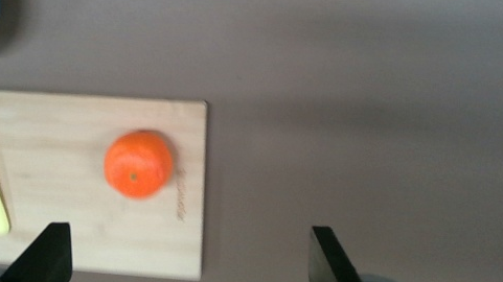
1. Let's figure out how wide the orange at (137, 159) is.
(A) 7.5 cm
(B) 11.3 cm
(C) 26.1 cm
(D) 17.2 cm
A
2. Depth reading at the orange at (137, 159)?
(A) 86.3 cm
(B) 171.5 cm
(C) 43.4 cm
C
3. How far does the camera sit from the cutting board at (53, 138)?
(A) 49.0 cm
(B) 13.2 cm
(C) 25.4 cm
A
